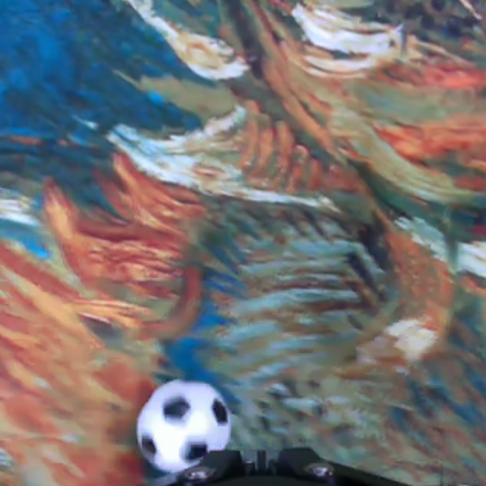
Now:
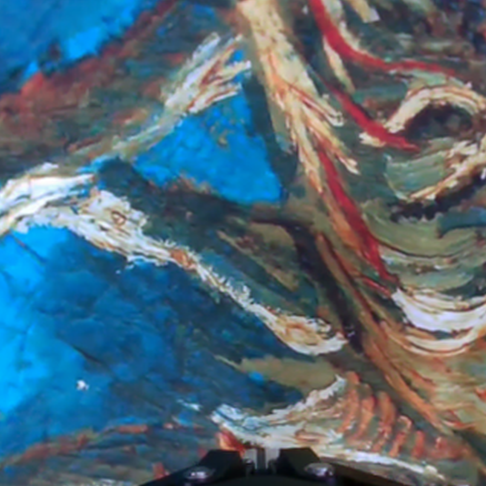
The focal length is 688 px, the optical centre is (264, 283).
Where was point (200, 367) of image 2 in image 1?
[98, 80]
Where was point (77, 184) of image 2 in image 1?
out of view
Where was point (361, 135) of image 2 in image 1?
out of view
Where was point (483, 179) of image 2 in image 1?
out of view
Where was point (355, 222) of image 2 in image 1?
out of view
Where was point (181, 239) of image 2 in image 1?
out of view
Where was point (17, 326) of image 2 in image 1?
out of view
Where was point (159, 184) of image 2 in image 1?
out of view
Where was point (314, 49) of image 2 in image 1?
out of view
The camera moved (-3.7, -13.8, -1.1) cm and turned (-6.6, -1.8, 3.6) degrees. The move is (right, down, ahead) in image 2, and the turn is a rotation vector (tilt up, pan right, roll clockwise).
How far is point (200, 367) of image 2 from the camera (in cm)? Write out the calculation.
In image 1: (98, 80)
Lens distortion: small
Corrected for the turn = (98, 80) rotated by (6.6, 1.8, -3.6) degrees = (99, 3)
Disparity in y = 3 - 367 = -364 px
Pixels from centre = 3 - 283 = -280 px
Depth = (focal length × move down - pixels from centre × move ahead) / disparity = (688 × (-13.8) - (-280) × (-1.1)) / (-364) = (-9494.4 - 308) / (-364) = -9802.4 / (-364) = 26.9 cm
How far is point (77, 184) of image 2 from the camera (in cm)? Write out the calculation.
In image 1: out of view, so can't triangulate
Depth by eye ≈ 25.1 cm
